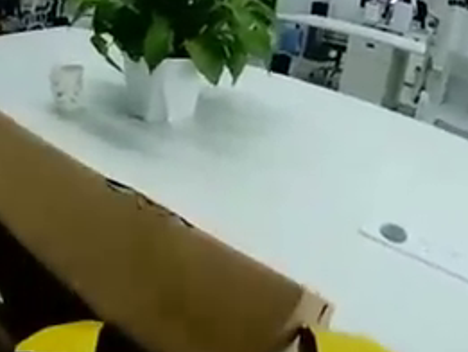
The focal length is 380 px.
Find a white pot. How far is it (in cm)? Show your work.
Location: (164, 94)
Opposite edges: (126, 90), (199, 90)
Size in the image = 199 − 126 = 73 px
True size ≈ 13.9 cm
Distance from the camera = focal length × true size ÷ size in the image = 380 × 13.9 ÷ 73 = 72.4 cm
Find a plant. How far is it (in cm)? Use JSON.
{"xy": [196, 13], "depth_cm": 58.9}
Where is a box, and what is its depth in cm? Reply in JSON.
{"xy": [208, 322], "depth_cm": 9.8}
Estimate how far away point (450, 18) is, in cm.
199.2
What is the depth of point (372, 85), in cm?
295.1
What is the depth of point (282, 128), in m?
0.739
